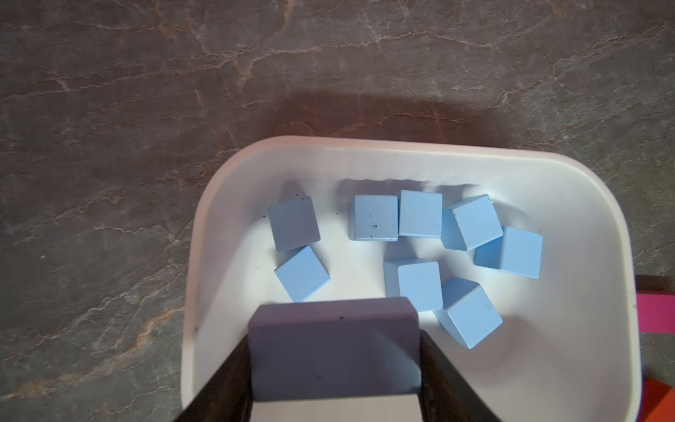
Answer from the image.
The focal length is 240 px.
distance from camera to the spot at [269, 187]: 16.2 cm
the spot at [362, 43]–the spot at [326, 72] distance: 4.2 cm
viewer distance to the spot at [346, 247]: 18.7 cm
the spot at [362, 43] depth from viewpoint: 20.8 cm
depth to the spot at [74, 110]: 18.4 cm
